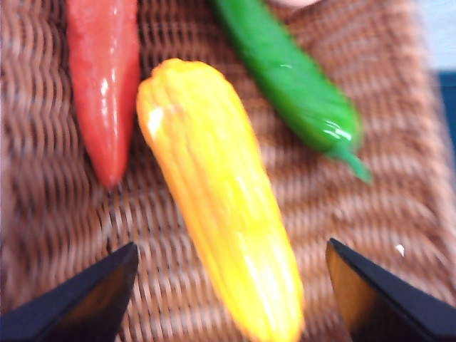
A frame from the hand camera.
Operator: What's the straight-line gap from fingertip to the corn at (221, 214), in cm?
Robot: 2.0 centimeters in a straight line.
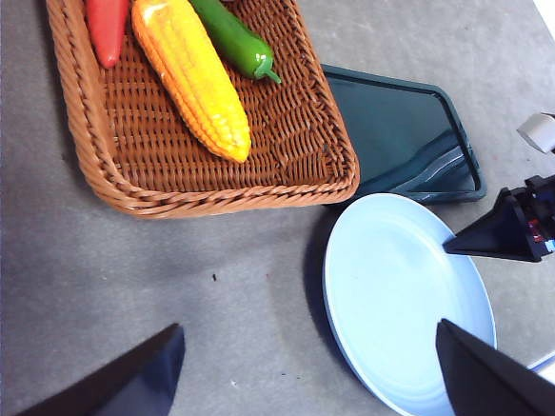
Operator: What's the straight-line gap from fingertip to the black tray at (400, 133), in cm?
Robot: 41.0 centimeters in a straight line.
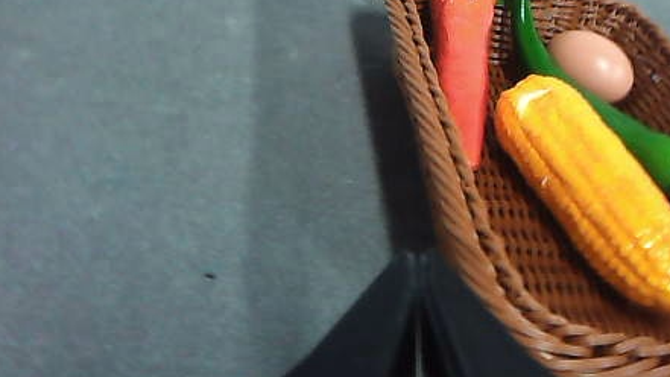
Operator: What's the straight-line gap from fingertip to the corn at (600, 192), in cm?
Robot: 18.8 centimeters in a straight line.
